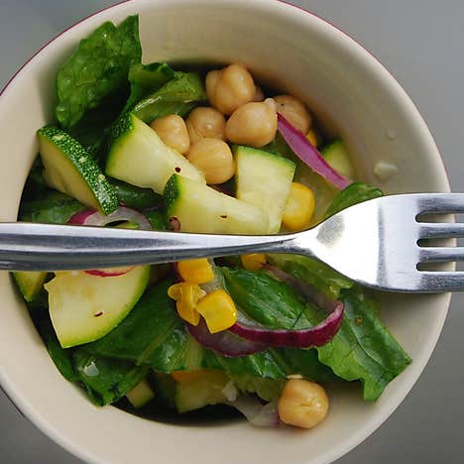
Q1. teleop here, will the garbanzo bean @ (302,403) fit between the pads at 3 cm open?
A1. Yes.

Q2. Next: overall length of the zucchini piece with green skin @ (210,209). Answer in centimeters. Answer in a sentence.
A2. From one end to the other, the zucchini piece with green skin @ (210,209) is roughly 2.8 cm.

